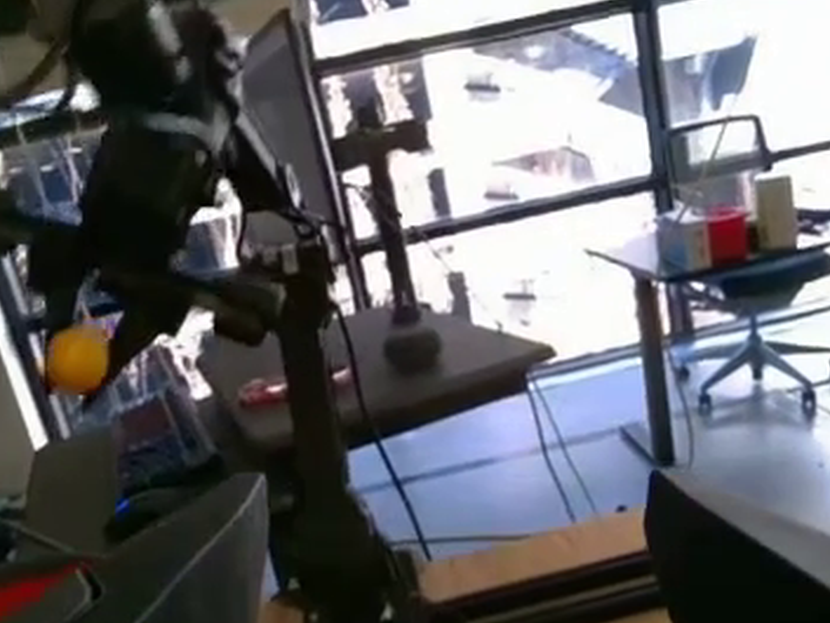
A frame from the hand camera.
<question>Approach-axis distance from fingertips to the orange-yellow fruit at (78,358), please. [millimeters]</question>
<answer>About 263 mm</answer>
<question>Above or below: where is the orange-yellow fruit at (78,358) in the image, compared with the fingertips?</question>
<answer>Above</answer>
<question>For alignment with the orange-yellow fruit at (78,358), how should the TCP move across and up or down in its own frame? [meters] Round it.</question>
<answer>Left 0.17 m; down 0.07 m</answer>
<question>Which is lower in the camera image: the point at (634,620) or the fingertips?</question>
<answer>The point at (634,620)</answer>
